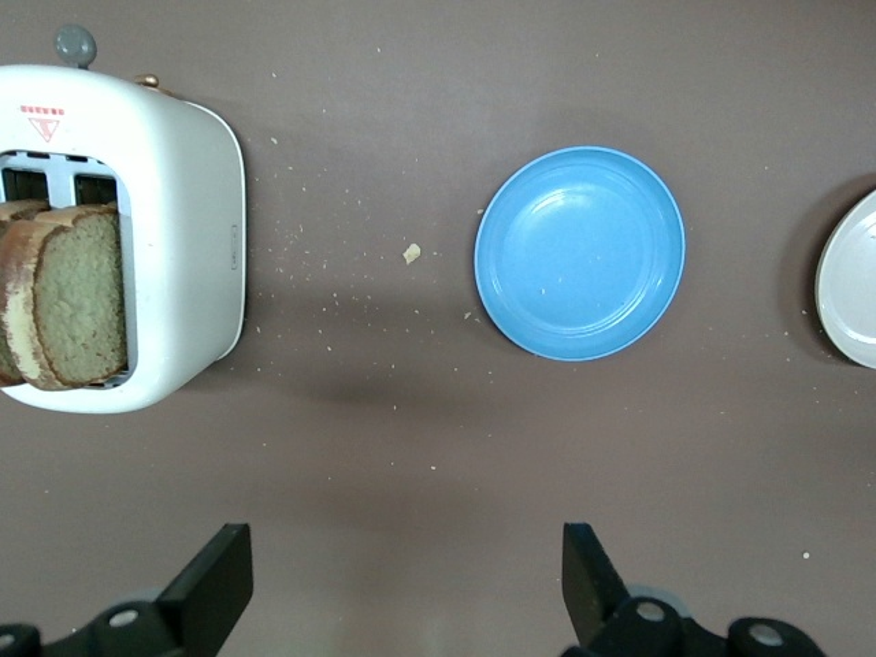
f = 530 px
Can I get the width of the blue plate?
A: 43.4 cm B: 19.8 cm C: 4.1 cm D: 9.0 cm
B
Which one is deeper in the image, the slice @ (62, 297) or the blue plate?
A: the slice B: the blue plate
B
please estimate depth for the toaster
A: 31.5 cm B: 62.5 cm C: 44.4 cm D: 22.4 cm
A
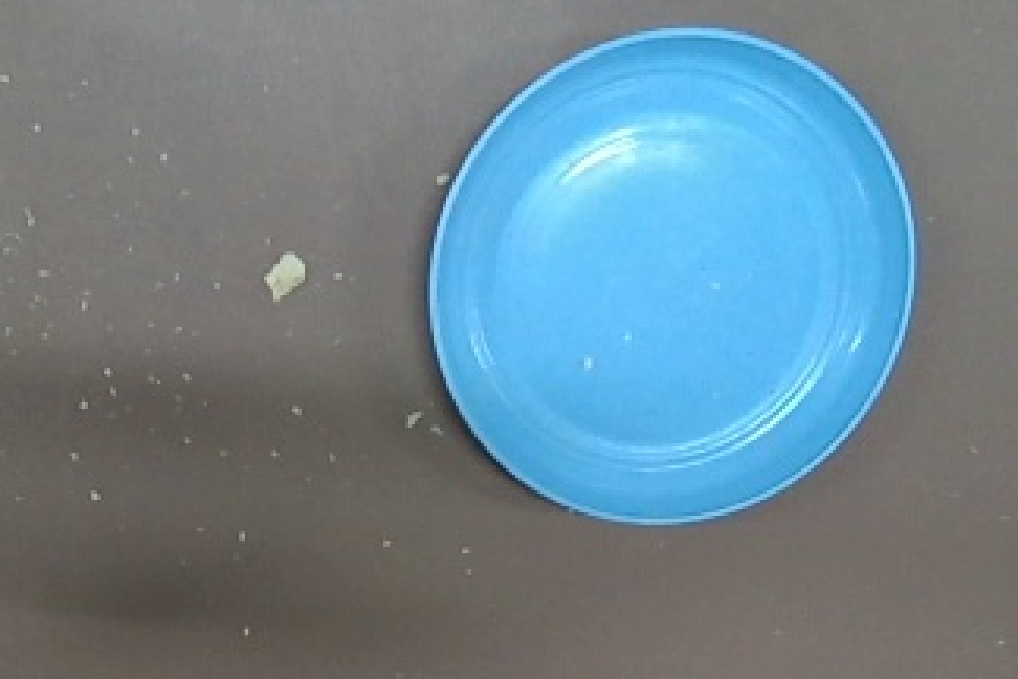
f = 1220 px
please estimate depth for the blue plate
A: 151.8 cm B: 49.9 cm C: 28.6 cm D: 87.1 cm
B
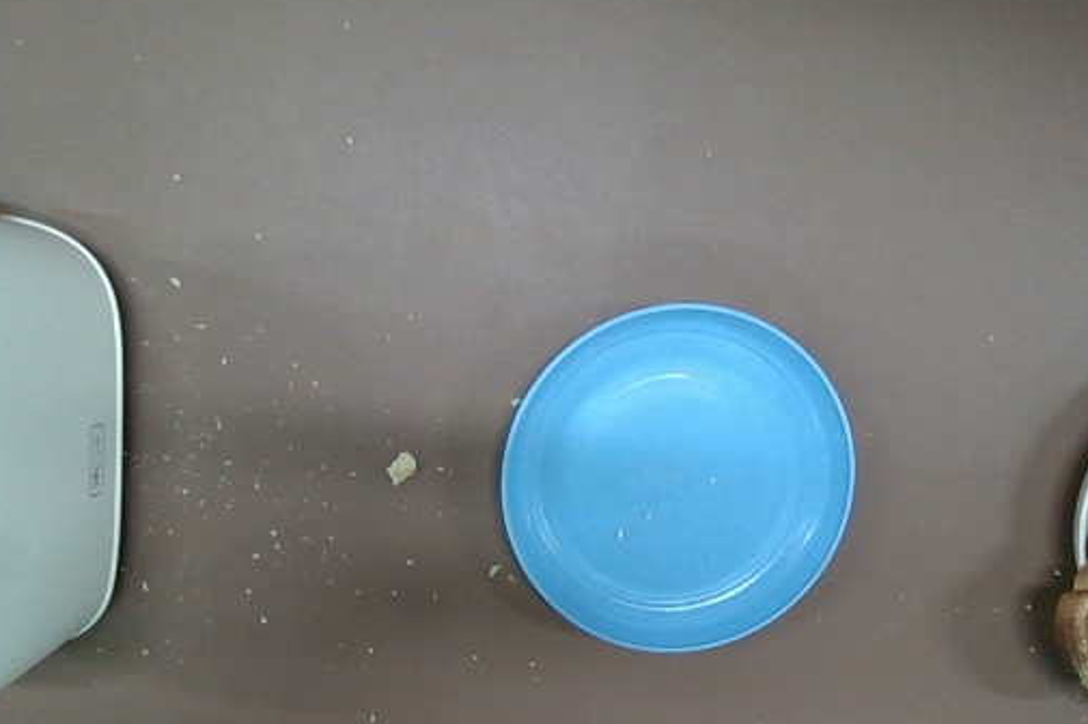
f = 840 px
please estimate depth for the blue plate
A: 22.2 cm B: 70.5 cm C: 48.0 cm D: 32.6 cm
C
